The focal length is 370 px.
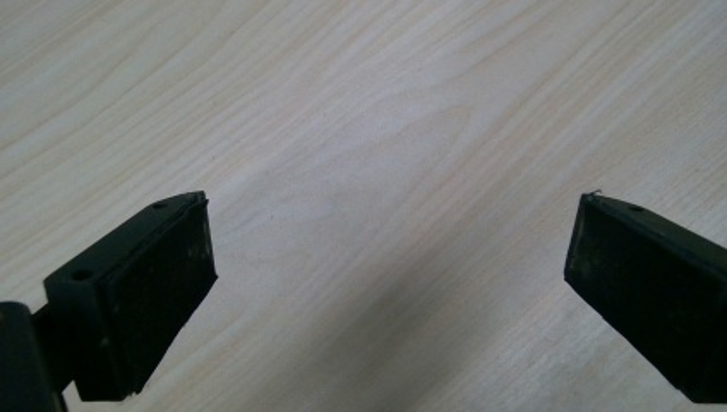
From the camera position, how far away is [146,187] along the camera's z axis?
167 mm

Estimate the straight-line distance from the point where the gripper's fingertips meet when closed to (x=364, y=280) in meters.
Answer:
0.048

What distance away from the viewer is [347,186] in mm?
159

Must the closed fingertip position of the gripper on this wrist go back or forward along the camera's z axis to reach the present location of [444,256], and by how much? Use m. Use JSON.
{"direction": "forward", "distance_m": 0.037}

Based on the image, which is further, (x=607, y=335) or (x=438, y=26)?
(x=438, y=26)

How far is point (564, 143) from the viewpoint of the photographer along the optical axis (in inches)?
6.13

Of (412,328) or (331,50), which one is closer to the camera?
(412,328)

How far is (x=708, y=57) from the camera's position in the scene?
159mm

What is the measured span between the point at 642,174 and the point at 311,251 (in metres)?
0.138

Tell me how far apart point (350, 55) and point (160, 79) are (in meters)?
0.093

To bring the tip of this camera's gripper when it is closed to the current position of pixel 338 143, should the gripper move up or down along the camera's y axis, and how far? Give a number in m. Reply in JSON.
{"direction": "up", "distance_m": 0.030}

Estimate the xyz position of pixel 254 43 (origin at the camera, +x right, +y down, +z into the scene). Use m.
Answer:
(-0.053, -0.079, 0.179)

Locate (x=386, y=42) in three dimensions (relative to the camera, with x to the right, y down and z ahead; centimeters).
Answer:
(1.1, -7.7, 17.4)

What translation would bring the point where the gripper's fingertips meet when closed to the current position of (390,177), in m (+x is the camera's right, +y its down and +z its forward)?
(0.001, -0.014, 0.047)

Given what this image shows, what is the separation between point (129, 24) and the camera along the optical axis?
189mm

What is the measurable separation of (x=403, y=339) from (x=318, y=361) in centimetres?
3.4

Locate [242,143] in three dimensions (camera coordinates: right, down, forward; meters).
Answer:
(-0.055, -0.028, 0.168)

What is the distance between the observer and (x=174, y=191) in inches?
6.51

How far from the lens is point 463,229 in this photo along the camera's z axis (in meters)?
0.151

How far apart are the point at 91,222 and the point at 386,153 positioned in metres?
0.135

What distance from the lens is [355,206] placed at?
0.514 ft

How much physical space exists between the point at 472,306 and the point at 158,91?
172 millimetres

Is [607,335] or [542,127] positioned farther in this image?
[542,127]

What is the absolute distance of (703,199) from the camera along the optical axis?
0.477 feet
